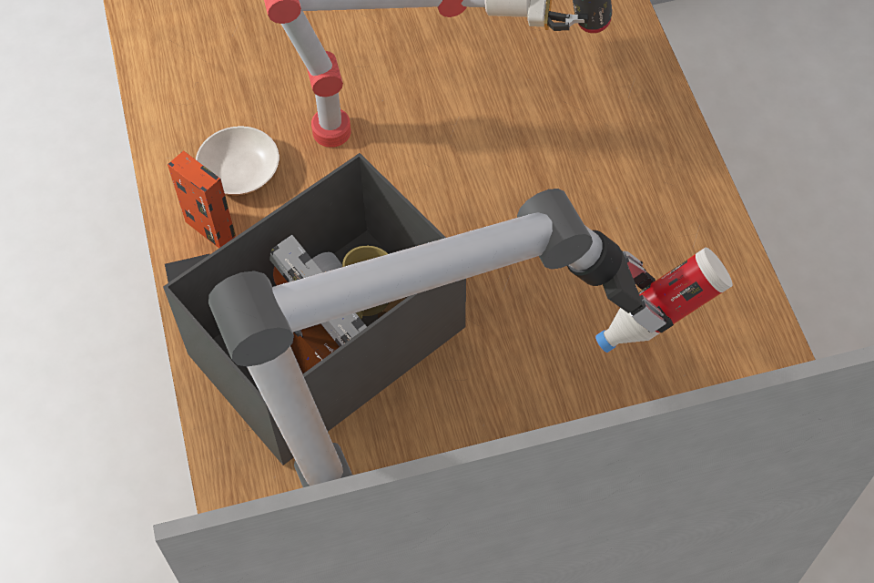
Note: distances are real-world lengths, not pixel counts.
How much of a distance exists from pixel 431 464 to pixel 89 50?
2.140 m

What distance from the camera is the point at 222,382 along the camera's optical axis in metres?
2.084

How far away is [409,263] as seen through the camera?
5.110ft

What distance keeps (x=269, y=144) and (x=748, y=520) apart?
3.425 feet

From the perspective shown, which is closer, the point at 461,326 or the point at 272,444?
the point at 272,444

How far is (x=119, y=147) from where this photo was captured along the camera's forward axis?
3.225 m

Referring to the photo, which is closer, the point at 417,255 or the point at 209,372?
the point at 417,255

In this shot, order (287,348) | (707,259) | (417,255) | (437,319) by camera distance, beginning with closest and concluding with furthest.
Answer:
(287,348), (417,255), (707,259), (437,319)

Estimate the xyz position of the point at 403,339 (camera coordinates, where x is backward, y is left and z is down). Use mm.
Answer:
(-2076, 52, 75)

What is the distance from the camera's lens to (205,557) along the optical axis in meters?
1.644

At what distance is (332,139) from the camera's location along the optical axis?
7.817 feet

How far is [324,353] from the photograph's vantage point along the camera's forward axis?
206.4cm

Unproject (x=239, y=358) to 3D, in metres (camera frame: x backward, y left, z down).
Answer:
(-1.438, 0.213, 0.072)

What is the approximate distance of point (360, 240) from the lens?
2.302m

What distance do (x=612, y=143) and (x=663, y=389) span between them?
49.6 cm

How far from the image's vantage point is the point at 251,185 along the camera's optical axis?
235.9 centimetres

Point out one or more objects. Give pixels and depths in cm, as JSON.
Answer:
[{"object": "jar", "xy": [594, 14], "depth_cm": 227.0}, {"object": "bottle", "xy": [672, 297], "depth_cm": 185.1}]

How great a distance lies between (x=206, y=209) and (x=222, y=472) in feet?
1.429
